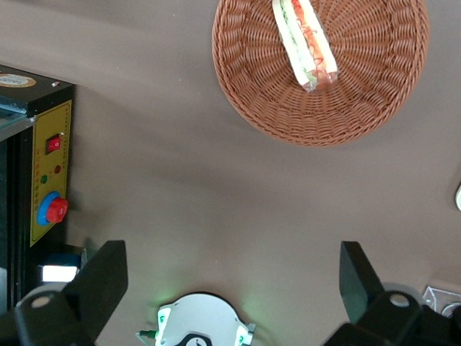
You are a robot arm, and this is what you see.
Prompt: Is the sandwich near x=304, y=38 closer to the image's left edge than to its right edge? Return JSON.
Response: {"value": "no"}

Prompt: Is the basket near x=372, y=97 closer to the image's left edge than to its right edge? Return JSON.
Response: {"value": "no"}

